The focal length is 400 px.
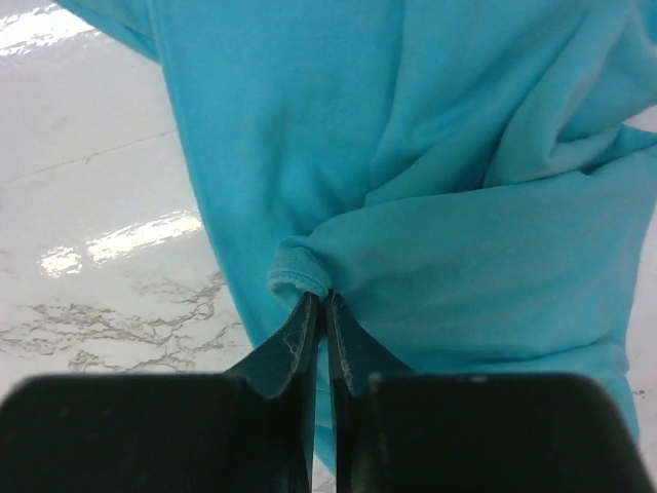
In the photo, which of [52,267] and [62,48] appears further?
[52,267]

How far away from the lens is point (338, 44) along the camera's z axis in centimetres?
13.5

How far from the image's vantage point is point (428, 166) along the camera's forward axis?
0.442 ft

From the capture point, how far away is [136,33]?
0.445ft

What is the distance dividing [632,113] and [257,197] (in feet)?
0.450

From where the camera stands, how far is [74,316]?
0.166 m

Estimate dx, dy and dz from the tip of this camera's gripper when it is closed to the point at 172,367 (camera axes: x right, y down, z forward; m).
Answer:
(-0.067, 0.033, 0.030)

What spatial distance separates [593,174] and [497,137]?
0.036 metres

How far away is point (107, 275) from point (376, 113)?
0.124m

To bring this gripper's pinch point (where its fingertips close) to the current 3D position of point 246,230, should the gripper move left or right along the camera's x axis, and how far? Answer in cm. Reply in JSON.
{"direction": "left", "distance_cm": 3.0}

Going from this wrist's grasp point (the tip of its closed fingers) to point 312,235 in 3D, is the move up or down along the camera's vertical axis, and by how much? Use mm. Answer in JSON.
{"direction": "up", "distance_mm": 25}

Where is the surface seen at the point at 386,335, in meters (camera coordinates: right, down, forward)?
(0.023, 0.034, 0.156)

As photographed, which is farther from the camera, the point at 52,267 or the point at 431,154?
the point at 52,267

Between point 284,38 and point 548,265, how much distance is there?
12.0 centimetres

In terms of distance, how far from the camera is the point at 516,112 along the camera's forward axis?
4.86 inches

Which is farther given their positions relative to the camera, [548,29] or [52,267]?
[52,267]

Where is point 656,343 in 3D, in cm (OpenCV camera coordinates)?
(18.0, 5.2, 21.6)

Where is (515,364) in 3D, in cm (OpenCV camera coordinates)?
(7.6, 4.7, 15.9)

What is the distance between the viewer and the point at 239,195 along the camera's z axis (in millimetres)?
153

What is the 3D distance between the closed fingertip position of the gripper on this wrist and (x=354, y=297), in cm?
1.3

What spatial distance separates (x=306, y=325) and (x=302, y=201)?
0.193 feet

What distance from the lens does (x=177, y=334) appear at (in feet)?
0.573

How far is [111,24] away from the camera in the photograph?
134 millimetres

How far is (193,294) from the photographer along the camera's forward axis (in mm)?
170

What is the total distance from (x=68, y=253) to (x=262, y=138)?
9.0 centimetres
